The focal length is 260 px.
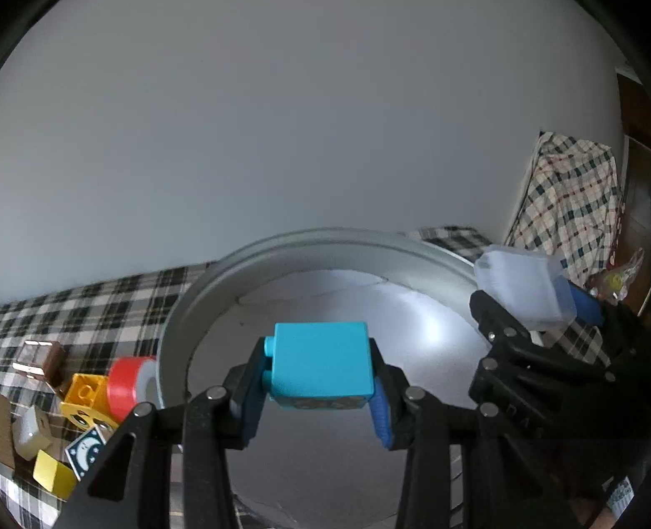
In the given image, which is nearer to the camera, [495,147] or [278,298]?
[278,298]

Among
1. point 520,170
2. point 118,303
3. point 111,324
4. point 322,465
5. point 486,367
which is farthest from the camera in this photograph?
point 520,170

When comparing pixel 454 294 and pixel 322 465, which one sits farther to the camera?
pixel 454 294

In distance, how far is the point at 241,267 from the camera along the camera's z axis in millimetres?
220

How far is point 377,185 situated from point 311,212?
108mm

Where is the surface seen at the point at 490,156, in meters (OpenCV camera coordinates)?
(0.335, -0.224, 0.407)

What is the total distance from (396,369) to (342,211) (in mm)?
297

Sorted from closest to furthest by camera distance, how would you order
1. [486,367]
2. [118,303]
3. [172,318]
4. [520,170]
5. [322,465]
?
[486,367] → [322,465] → [172,318] → [118,303] → [520,170]

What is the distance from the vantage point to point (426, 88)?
298mm

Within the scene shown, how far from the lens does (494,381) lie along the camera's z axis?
0.226 ft

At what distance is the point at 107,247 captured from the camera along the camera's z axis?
0.832 ft

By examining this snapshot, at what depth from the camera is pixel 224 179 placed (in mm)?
283

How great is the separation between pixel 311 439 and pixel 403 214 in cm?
36.4

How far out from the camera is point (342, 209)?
362mm

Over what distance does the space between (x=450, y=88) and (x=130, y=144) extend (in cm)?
46.8

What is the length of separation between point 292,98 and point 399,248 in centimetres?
21.7

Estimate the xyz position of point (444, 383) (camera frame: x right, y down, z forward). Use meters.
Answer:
(0.092, 0.089, 0.163)

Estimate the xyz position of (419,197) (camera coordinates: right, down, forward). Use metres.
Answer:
(0.158, -0.114, 0.399)

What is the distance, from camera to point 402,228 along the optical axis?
0.42 m

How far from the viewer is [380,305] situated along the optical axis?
252 millimetres

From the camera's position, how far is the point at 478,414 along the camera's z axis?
0.200 ft

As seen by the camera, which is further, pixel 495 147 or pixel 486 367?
pixel 495 147

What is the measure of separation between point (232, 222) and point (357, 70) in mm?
262
